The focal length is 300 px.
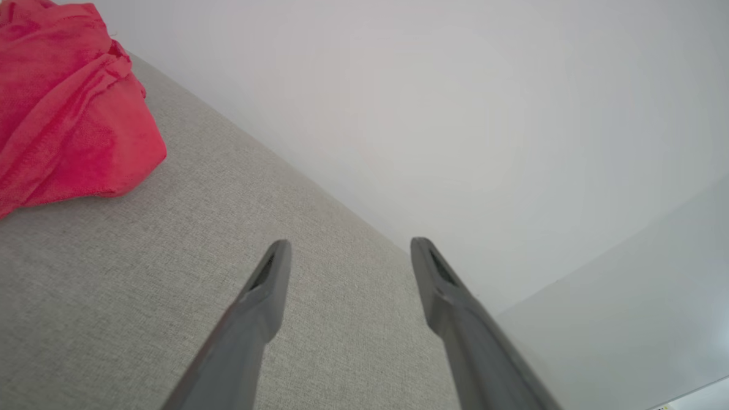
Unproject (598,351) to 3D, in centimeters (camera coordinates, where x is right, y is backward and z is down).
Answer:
(80.8, -104.0, 50.8)

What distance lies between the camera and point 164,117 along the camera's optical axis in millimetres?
312

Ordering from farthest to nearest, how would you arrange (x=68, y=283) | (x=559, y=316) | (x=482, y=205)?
1. (x=559, y=316)
2. (x=482, y=205)
3. (x=68, y=283)

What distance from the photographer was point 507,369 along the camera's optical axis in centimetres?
5.8

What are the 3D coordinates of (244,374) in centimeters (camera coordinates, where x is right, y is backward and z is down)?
(-2.5, -6.1, 3.5)

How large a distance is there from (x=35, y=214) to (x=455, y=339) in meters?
0.24

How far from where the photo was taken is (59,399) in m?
0.13

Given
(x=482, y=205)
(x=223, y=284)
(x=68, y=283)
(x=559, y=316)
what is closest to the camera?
(x=68, y=283)

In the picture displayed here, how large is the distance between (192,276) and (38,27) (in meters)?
0.18

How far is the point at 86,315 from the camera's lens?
6.10 inches

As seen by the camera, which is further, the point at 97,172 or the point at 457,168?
the point at 457,168

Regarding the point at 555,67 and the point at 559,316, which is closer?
the point at 555,67

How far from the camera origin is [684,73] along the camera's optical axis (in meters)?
0.53

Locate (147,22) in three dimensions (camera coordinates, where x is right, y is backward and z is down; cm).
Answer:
(-34.1, -44.4, -28.7)

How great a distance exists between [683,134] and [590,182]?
194mm

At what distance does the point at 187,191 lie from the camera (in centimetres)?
25.6

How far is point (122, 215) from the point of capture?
20.3cm

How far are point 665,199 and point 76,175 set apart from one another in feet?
3.23

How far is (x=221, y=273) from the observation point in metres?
0.22

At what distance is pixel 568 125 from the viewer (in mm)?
566

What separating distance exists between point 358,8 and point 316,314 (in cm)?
43.9

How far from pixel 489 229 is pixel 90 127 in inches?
27.00
